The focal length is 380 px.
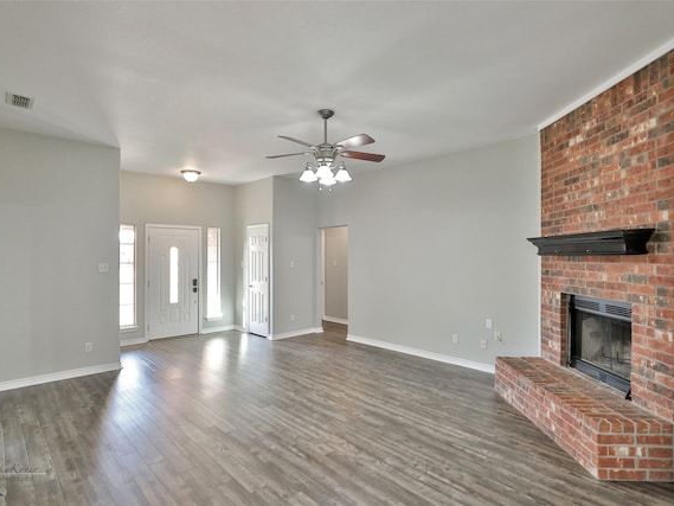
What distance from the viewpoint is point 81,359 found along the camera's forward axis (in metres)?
4.51

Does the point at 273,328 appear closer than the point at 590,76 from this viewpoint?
No

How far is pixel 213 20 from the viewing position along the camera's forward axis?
220 centimetres

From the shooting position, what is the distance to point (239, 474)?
8.28ft

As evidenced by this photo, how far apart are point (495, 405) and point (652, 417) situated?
4.25ft

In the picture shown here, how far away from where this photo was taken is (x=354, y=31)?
7.66ft

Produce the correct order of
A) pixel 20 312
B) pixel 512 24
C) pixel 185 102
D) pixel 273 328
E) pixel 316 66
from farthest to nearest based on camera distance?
pixel 273 328 > pixel 20 312 > pixel 185 102 > pixel 316 66 > pixel 512 24

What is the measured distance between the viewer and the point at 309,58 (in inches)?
104

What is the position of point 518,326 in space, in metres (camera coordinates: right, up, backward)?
(2.15, -0.88, -4.55)

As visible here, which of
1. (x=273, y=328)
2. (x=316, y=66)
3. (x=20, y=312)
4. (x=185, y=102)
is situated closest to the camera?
(x=316, y=66)

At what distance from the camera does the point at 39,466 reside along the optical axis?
2.60m

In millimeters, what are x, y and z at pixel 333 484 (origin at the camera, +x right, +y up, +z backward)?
(-25, -1488, -2430)

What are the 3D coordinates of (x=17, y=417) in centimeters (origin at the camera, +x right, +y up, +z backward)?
(-291, -149, -335)

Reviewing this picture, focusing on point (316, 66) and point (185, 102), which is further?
point (185, 102)

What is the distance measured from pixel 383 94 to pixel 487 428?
2981 mm

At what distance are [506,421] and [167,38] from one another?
397 cm

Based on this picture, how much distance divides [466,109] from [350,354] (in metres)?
3.63

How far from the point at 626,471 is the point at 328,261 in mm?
6545

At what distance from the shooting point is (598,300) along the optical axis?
334 centimetres

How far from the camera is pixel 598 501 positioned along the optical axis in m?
2.30

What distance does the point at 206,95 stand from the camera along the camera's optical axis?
3.23m

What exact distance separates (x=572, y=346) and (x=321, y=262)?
14.5ft

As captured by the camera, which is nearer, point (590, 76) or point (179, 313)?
point (590, 76)
